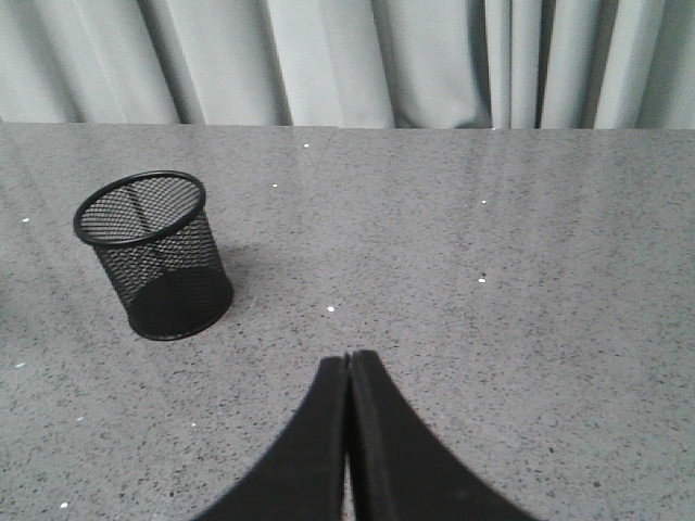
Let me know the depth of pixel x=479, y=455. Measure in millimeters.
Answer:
305 millimeters.
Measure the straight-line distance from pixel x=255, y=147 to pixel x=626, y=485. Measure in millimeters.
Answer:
492 millimeters.
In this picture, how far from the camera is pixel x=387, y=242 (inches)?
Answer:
18.2 inches.
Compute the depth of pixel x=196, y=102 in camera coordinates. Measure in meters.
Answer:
0.694 meters.
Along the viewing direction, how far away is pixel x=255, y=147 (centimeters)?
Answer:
62.4 centimeters.
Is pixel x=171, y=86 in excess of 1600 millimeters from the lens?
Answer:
No.
